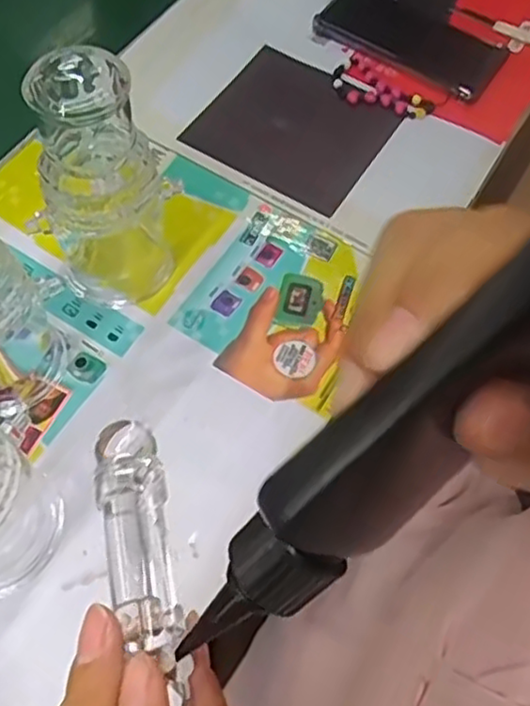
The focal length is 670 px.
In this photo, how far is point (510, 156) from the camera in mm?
894

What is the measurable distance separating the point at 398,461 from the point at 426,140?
48.9cm

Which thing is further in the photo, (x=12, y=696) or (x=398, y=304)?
(x=12, y=696)

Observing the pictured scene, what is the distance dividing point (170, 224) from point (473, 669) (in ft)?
1.202

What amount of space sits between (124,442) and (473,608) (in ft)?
0.559

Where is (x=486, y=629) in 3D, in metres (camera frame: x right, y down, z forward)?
(0.090, 0.112, 0.281)

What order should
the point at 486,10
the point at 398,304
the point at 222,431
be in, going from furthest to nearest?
1. the point at 486,10
2. the point at 222,431
3. the point at 398,304

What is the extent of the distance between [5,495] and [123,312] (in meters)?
0.185

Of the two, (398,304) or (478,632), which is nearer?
(398,304)

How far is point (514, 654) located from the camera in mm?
266

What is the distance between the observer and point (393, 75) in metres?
0.590

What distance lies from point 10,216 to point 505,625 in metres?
0.430

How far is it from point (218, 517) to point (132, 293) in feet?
0.555

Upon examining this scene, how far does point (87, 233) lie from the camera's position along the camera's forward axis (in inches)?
15.98

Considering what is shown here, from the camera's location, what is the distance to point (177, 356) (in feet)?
1.524

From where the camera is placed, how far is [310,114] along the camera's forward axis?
1.858 feet

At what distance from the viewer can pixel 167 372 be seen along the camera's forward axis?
459 mm

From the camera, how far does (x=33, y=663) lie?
0.380 metres

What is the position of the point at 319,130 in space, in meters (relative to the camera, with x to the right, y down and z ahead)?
(0.046, -0.189, 0.565)

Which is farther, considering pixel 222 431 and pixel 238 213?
pixel 238 213

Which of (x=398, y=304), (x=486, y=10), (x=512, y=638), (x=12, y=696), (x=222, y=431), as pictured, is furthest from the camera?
(x=486, y=10)

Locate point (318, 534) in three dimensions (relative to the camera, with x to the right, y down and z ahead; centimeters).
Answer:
(1.2, 4.2, 15.9)

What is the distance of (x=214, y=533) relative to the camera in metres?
0.411
